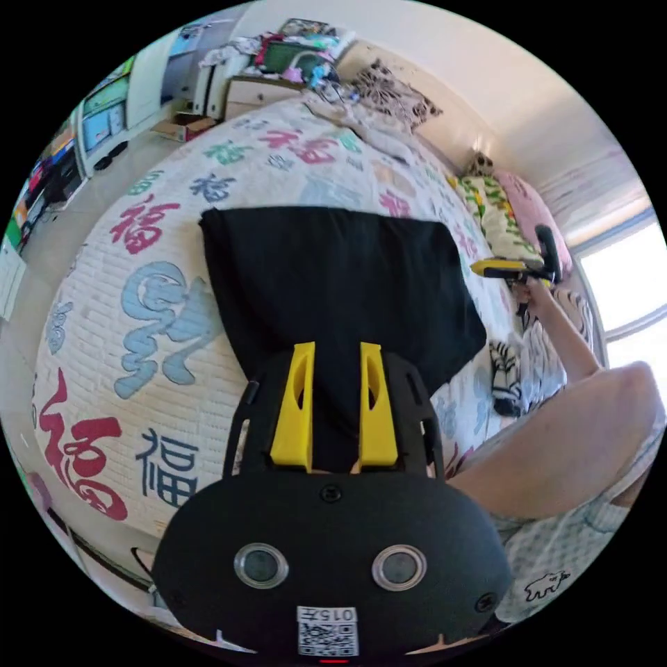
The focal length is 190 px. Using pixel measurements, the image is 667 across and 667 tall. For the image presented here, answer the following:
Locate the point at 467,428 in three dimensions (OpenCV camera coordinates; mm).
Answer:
(313, 209, 366)

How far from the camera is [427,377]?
32.5 cm

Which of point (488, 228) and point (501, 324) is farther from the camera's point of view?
point (488, 228)

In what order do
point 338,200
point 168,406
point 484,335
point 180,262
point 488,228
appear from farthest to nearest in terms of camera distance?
point 488,228, point 484,335, point 338,200, point 180,262, point 168,406

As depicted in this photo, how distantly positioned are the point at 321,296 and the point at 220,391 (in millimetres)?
169

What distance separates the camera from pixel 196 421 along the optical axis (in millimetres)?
175

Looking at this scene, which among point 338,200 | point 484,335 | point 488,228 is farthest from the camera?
point 488,228

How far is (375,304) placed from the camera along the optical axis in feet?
0.965

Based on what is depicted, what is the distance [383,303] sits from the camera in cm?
30.4

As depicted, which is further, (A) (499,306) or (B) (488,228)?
(B) (488,228)

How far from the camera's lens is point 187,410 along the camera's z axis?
0.570ft

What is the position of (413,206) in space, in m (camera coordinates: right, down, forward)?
(0.240, -0.412, 0.488)

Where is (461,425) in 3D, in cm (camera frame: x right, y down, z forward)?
(28.4, 19.2, 35.6)

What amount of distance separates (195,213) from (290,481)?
35.9 centimetres

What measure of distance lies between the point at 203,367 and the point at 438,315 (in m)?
0.410

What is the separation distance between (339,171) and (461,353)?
536 millimetres

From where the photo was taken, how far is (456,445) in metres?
0.337

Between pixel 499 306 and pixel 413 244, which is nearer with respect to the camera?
pixel 413 244

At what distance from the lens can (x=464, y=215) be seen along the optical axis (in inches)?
30.05

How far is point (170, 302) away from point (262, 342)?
0.446 feet

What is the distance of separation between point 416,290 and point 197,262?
36.7cm

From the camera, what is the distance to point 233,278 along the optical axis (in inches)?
7.95

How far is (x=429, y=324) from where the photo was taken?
1.134 feet
